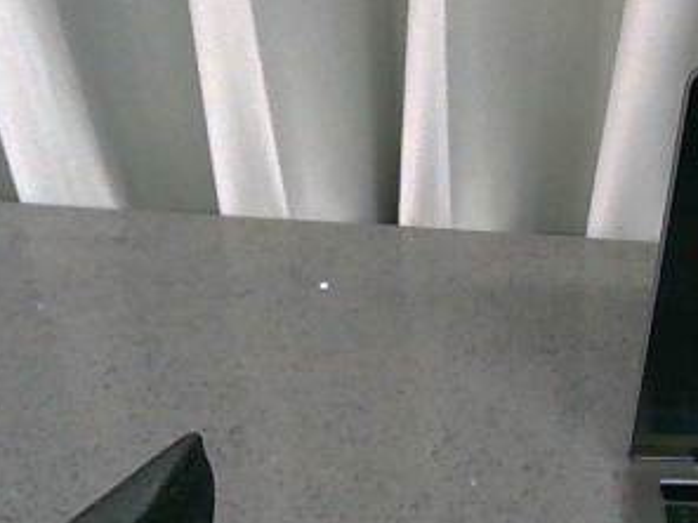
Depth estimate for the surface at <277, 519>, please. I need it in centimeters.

43.8 cm.

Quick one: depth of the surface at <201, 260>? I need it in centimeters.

63.6 cm.

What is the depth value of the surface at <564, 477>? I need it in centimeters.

44.7 cm.

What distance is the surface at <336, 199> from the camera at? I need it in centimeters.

66.3 cm.

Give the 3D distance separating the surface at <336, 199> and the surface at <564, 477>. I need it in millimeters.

285 mm.

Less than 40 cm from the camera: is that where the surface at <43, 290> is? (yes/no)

No.

